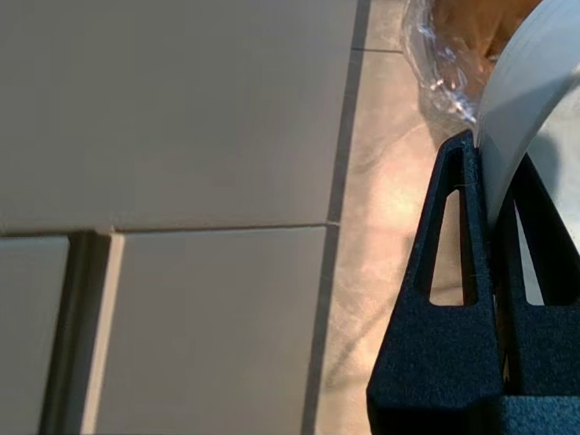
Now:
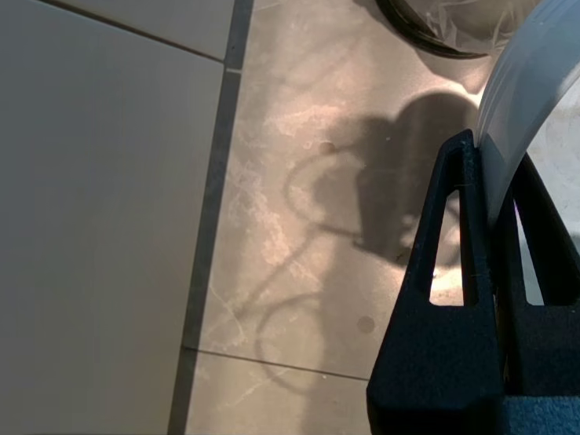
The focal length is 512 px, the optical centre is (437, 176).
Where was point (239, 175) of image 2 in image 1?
[338, 313]
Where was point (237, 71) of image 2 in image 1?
[336, 223]
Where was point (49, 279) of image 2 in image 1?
out of view
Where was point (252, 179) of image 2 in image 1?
[352, 323]
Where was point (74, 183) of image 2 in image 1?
[209, 371]
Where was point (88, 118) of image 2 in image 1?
[221, 313]
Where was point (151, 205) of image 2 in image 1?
[267, 371]
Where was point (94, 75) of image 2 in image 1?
[226, 275]
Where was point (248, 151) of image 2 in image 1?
[347, 295]
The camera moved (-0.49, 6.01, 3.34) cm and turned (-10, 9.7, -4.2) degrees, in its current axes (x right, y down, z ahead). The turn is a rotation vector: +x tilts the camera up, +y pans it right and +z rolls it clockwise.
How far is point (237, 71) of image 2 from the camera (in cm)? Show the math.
In image 1: (336, 223)
Lens distortion: small
Without the rotation = (336, 223) rotated by (10, -9.7, 4.2) degrees = (242, 122)
Parallax in y = 122 - 71 = 51 px
Pixels from centre = 122 - 176 = -54 px
Depth = (focal length * move down - pixels from centre * move ahead) / parallax = (512 * 6.01 - (-54) * 3.34) / 51 = (3077.12 - (-180.36)) / 51 = 3257.48 / 51 = 63.9 cm
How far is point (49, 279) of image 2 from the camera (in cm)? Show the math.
In image 1: out of view, so can't triangulate
Depth: about 31.7 cm
